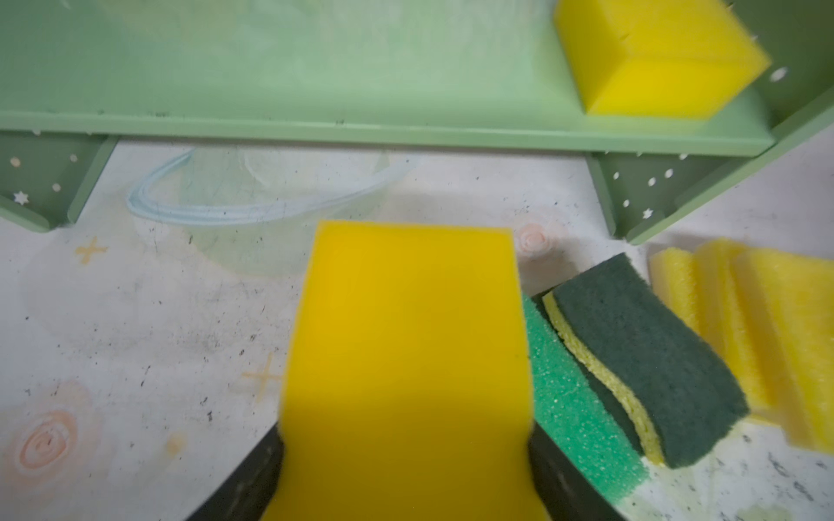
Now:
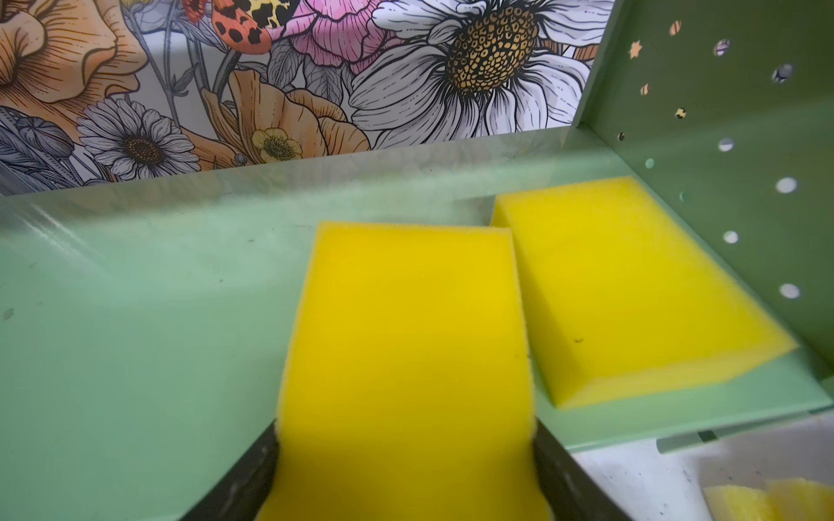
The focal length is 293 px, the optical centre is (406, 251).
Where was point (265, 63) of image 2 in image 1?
out of view
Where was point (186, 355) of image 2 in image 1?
[309, 38]
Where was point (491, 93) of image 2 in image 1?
out of view
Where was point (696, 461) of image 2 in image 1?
[649, 244]
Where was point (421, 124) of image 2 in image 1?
out of view
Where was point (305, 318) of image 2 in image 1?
moved
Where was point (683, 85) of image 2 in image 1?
out of view
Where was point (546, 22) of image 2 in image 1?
out of view
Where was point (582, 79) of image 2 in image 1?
out of view
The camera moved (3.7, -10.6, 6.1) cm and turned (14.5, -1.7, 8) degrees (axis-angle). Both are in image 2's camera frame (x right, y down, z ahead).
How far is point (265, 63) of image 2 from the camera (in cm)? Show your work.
Same point in image 1: out of view, so can't triangulate
Estimated depth ≈ 32.3 cm
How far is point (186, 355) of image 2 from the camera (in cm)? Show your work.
Same point in image 1: (309, 38)
Lens distortion: small, but non-square pixels can throw off triangulation
Estimated depth ≈ 13.4 cm
